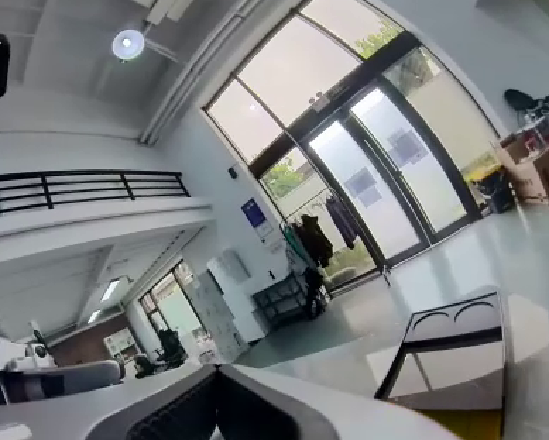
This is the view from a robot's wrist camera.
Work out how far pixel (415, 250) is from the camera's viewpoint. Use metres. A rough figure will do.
3.1 m
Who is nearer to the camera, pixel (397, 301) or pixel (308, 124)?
pixel (397, 301)
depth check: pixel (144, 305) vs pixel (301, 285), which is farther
pixel (144, 305)
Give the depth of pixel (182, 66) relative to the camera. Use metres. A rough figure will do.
3.8 m
